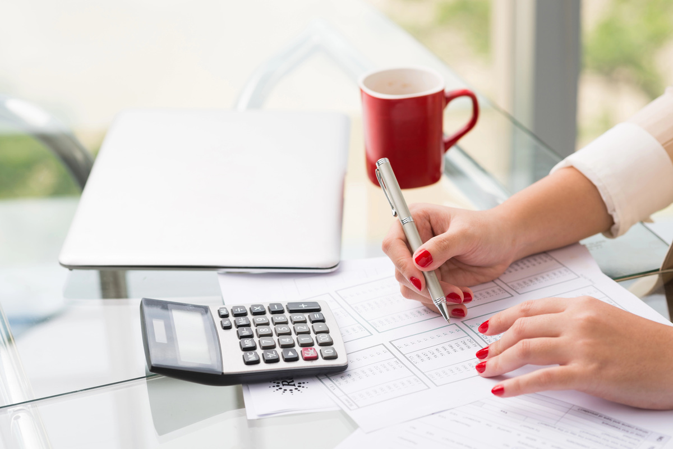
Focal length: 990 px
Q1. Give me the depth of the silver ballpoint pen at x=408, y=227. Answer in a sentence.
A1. The silver ballpoint pen at x=408, y=227 lies at roughly 86.3 cm from the camera.

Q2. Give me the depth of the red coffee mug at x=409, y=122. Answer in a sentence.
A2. The red coffee mug at x=409, y=122 lies at roughly 100.5 cm from the camera.

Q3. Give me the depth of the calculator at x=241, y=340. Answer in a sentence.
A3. The calculator at x=241, y=340 lies at roughly 78.8 cm from the camera.

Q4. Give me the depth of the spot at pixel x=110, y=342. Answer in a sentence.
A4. The spot at pixel x=110, y=342 lies at roughly 83.9 cm from the camera.

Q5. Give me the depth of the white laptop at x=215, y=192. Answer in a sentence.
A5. The white laptop at x=215, y=192 lies at roughly 98.7 cm from the camera.

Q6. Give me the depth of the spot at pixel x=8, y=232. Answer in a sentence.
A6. The spot at pixel x=8, y=232 lies at roughly 103.4 cm from the camera.

